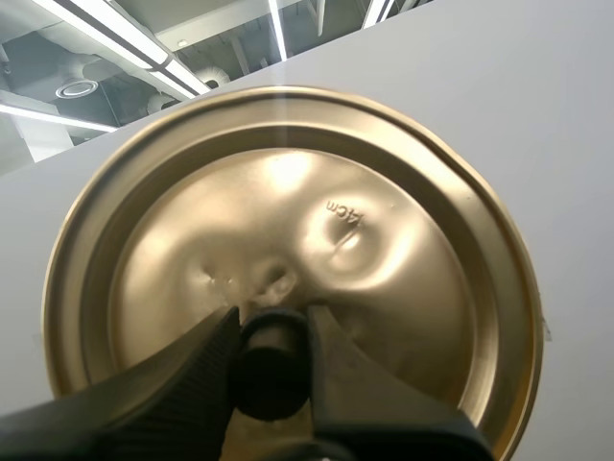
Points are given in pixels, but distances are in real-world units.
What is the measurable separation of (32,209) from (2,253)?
4.3cm

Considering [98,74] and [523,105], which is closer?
[523,105]

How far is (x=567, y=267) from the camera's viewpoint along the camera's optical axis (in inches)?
12.63

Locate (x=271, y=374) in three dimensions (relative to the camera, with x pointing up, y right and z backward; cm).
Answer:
(-4.4, -1.3, -11.3)

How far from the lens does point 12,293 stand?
303mm

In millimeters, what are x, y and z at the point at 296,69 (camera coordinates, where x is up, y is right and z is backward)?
(140, -15, -325)

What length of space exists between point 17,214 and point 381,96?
319mm

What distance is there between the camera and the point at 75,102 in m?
1.50

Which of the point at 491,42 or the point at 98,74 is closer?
the point at 491,42

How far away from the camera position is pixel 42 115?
4.446 feet

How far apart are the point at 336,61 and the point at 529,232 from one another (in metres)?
0.22

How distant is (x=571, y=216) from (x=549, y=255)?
39 millimetres

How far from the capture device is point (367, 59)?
1.080ft

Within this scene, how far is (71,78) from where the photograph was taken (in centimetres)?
137.5

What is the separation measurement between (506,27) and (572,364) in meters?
0.30

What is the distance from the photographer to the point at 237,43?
1.61 metres

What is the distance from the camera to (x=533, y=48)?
330 millimetres

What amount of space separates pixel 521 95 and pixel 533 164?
0.06m

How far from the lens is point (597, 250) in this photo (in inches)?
12.59

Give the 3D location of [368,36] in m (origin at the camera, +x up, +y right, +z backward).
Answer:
(0.173, 0.049, -0.332)
